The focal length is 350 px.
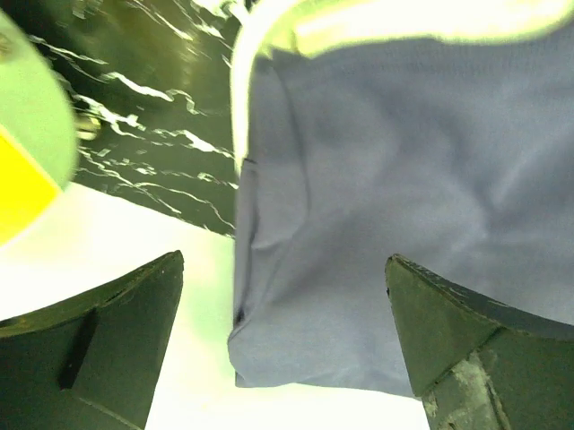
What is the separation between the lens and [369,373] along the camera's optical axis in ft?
1.006

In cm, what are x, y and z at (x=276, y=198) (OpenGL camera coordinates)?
(-0.7, 1.2, -20.7)

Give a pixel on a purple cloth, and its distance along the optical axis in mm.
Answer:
(404, 198), 219 mm

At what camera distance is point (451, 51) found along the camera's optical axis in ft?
0.497

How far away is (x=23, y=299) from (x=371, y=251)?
34.0 centimetres

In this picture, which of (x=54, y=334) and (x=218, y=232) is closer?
(x=54, y=334)

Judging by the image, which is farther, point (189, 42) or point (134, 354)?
point (189, 42)

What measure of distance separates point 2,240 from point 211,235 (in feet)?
0.656

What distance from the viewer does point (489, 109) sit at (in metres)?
0.163

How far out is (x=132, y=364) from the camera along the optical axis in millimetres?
101

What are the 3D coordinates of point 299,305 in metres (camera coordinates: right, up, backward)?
(0.008, -0.066, -0.265)

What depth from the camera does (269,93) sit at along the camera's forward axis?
0.175 metres

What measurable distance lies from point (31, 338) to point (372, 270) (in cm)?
20.9

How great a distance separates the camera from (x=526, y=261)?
21.5 centimetres

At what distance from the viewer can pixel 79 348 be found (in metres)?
0.075

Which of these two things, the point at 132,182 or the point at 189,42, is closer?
the point at 189,42

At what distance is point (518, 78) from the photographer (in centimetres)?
15.0
